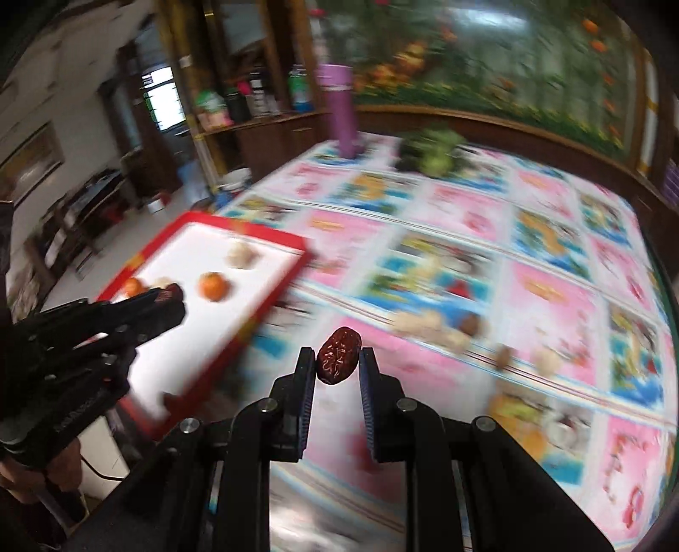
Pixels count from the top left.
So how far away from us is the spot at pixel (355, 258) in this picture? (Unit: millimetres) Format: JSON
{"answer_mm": 288}
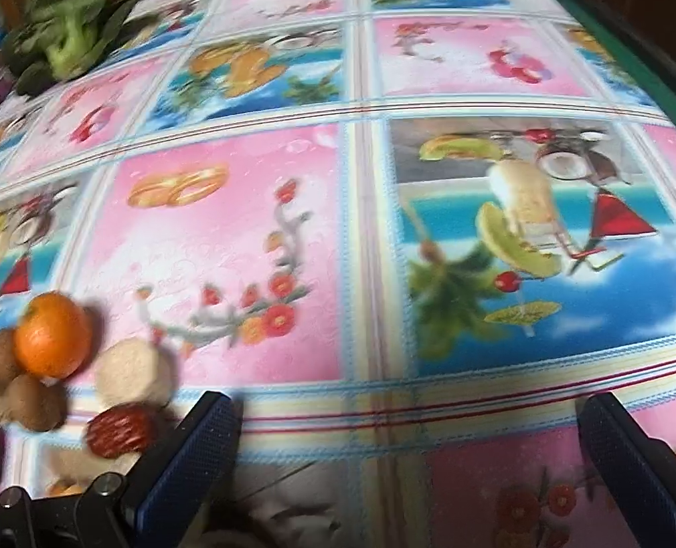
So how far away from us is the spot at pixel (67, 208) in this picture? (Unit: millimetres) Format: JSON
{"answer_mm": 187}
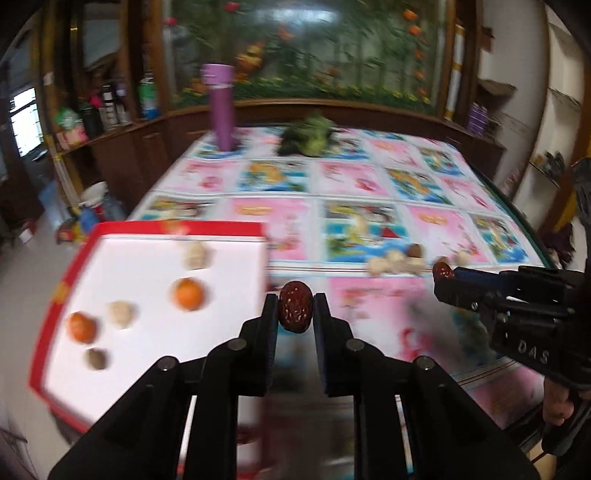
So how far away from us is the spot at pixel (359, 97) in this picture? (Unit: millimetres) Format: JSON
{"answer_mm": 1136}
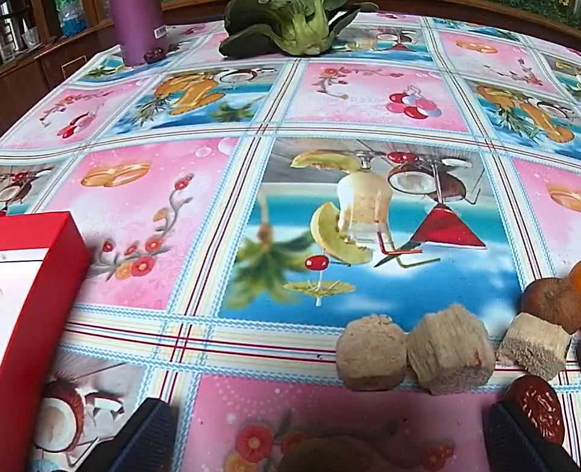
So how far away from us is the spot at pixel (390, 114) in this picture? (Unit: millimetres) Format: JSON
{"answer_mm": 234}
